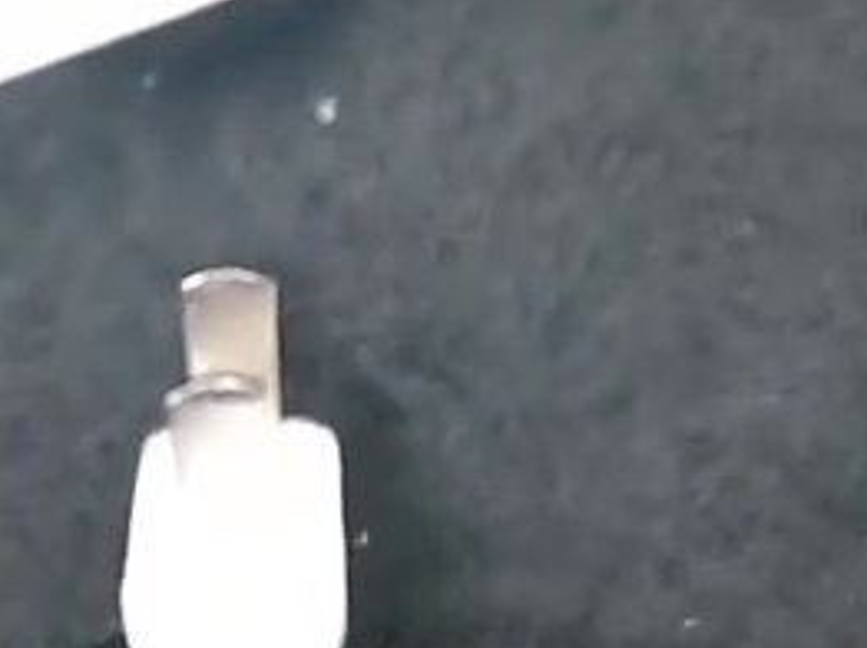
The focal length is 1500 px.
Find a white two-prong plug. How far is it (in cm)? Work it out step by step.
Pixel: (239, 547)
Edges: (120, 586), (345, 586)
Size in the image = 345 − 120 = 225 px
Real size ≈ 1.6 cm
Depth = focal length × real size / size in the image = 1500 × 1.6 / 225 = 10.7 cm
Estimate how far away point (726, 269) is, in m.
0.104
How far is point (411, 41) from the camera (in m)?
0.097
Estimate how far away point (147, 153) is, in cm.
10.1
